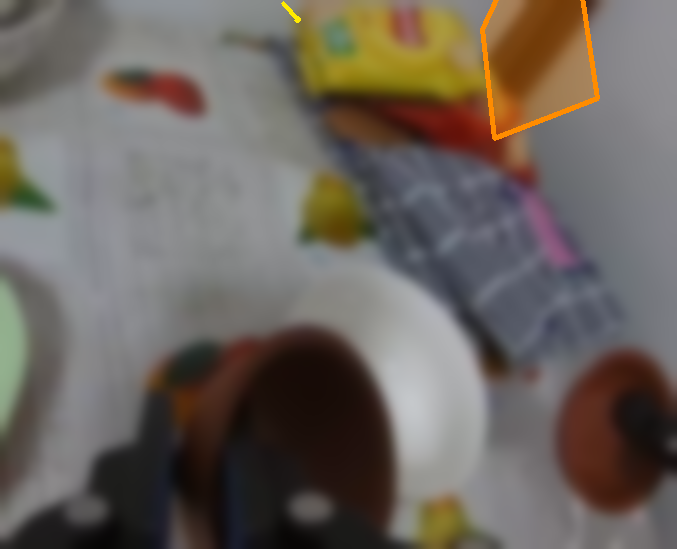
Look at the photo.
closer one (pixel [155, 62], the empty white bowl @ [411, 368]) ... the empty white bowl @ [411, 368]
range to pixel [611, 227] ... 0.612 m
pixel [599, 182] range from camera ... 0.623 m
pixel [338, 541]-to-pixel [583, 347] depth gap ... 0.401 m
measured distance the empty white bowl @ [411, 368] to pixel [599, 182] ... 0.468 m
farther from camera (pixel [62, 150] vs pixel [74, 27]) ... pixel [74, 27]
